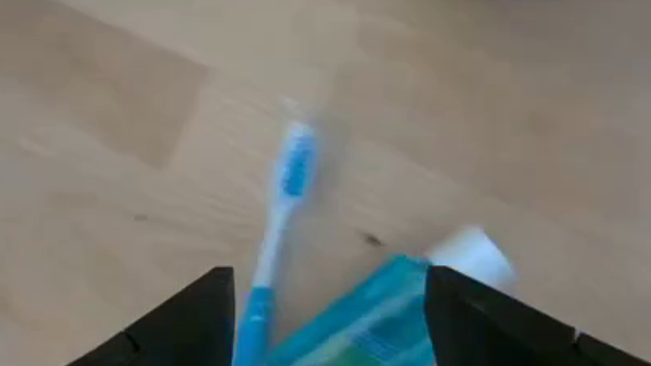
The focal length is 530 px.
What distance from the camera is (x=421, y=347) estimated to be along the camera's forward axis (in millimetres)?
186

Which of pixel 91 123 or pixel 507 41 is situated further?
pixel 91 123

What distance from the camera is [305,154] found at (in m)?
0.208

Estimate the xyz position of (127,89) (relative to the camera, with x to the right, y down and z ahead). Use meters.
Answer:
(-0.088, -0.041, 0.225)

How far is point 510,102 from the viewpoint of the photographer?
200 millimetres

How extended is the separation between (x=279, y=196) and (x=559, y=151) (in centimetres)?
10.5

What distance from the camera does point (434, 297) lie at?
0.339ft

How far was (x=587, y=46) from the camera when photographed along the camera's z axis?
0.198 m

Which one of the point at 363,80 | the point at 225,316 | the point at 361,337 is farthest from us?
the point at 363,80

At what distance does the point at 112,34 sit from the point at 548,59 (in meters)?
0.180

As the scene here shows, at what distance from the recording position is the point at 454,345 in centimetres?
9.4

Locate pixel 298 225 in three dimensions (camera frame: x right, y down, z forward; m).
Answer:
(-0.011, 0.017, 0.207)

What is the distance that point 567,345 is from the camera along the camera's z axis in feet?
0.238

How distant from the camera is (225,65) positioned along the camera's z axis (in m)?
0.219

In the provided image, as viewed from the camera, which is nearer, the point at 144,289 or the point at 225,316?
the point at 225,316

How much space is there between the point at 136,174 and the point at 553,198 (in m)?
0.165

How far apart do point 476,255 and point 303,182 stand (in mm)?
70
